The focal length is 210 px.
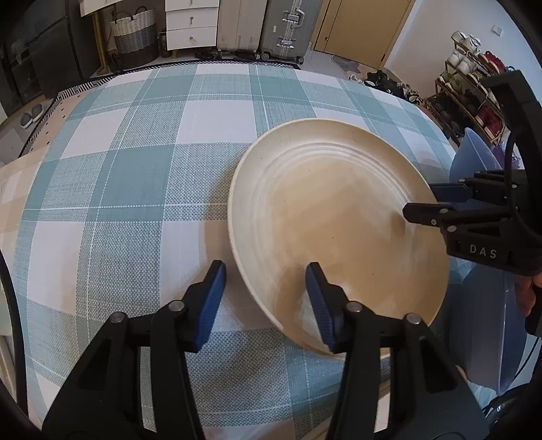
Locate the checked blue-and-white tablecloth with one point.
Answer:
[135,189]

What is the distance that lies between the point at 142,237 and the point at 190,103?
7.28 inches

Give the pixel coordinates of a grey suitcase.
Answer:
[287,28]

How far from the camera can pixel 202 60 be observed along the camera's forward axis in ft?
4.441

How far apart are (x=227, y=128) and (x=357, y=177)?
15.1cm

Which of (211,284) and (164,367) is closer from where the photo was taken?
(164,367)

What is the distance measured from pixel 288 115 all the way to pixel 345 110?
110 mm

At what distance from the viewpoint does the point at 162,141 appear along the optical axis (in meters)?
0.197

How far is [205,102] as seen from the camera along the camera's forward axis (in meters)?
0.238

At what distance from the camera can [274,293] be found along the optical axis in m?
0.129

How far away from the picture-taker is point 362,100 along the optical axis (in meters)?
0.320

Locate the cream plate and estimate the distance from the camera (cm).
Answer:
(325, 216), 17.3 cm

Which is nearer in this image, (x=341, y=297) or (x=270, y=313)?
(x=341, y=297)

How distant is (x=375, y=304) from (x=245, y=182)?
0.146m

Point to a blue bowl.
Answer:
[474,159]

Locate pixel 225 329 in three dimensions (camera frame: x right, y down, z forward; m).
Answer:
(-0.029, 0.085, 0.130)

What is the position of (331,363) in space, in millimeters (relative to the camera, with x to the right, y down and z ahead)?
(52, 121, 127)

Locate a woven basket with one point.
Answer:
[134, 37]

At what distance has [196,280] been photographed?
143 mm

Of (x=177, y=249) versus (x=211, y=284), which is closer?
(x=211, y=284)

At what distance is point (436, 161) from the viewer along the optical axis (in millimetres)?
292

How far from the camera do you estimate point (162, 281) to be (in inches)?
5.39
